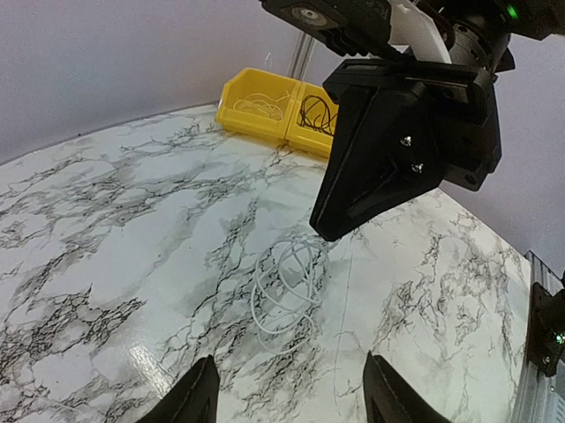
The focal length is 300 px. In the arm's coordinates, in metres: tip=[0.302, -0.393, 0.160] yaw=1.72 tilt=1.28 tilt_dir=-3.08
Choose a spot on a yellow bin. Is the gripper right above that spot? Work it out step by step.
Yellow bin: pixel (282, 132)
Going straight down, the gripper lands: below the picture
Gap right in the picture ≈ 0.021 m
Gap up in the picture ≈ 0.406 m
Picture right, in the arm's axes = (cos(yaw), sin(yaw)) = (cos(1.72), sin(1.72)) = (-0.149, 0.989)
Picture up, in the arm's axes = (-sin(yaw), cos(yaw)) = (-0.989, -0.149)
Move = gap right × picture right + gap up × picture up = 0.021 × (-0.149, 0.989) + 0.406 × (-0.989, -0.149) = (-0.405, -0.040) m
New position = tip + move = (0.302, -0.393) + (-0.405, -0.040) = (-0.103, -0.433) m
Length of the move = √((-0.405)² + (-0.040)²) = 0.407 m
Lined up (within 0.02 m)? 0.407 ≥ 0.02, so no
